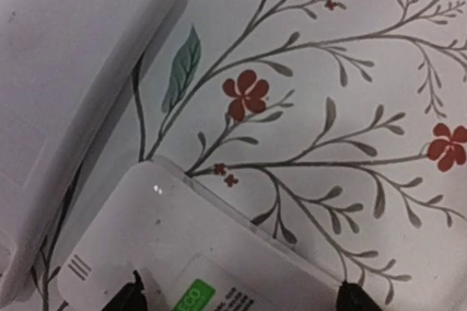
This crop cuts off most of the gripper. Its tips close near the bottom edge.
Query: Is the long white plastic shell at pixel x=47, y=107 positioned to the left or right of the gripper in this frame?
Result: Left.
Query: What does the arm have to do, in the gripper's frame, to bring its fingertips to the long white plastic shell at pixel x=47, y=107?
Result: Left 5.6 cm, then up 4.6 cm, then forward 2.7 cm.
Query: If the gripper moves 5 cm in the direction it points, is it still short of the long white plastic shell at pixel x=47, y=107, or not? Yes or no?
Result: No.
